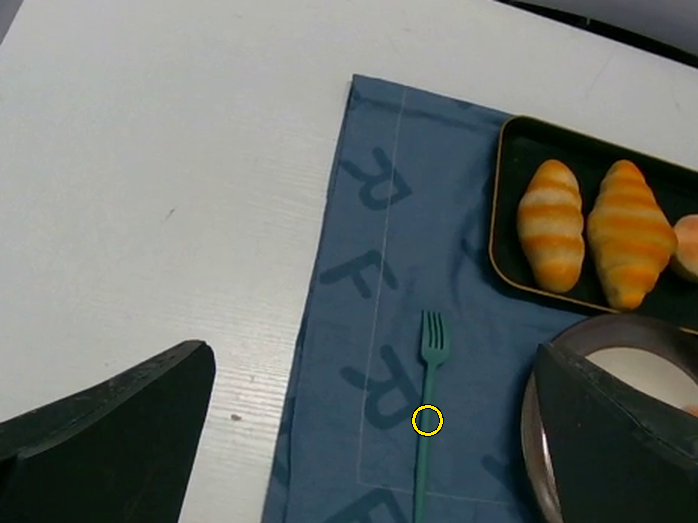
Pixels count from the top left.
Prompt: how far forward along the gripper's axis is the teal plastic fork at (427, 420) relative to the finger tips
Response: approx. 125 mm

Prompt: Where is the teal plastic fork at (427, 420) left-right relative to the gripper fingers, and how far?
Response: right 31 mm

